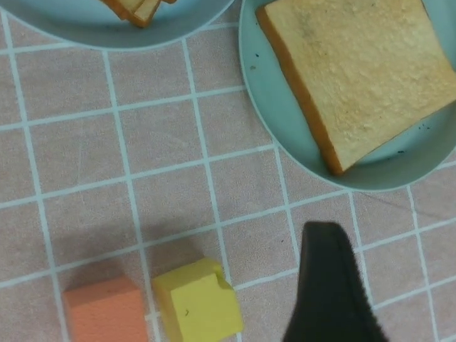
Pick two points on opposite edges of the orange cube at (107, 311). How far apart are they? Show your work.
True span: about 3.9 cm
Edge pixels: (66, 317), (144, 307)
Apparent span = sqrt((144 - 66)^2 + (317 - 307)^2) = 79 px
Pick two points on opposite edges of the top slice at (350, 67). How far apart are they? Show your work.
True span: about 10.7 cm
Edge pixels: (294, 94), (433, 28)
Apparent span = sqrt((433 - 294)^2 + (94 - 28)^2) = 154 px
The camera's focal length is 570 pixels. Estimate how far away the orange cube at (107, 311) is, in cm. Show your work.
Distance from the camera = focal length * true span / apparent span = 570 * 3.9 / 79 = 28.1 cm
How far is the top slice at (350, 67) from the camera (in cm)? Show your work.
Distance from the camera = focal length * true span / apparent span = 570 * 10.7 / 154 = 39.6 cm
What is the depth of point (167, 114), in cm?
35.4
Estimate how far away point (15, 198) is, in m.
0.315
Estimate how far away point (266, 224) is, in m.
0.370
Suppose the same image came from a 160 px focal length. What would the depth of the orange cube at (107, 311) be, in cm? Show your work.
Distance from the camera = focal length * true span / apparent span = 160 * 3.9 / 79 = 7.9 cm
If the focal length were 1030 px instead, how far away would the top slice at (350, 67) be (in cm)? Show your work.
Distance from the camera = focal length * true span / apparent span = 1030 * 10.7 / 154 = 71.6 cm
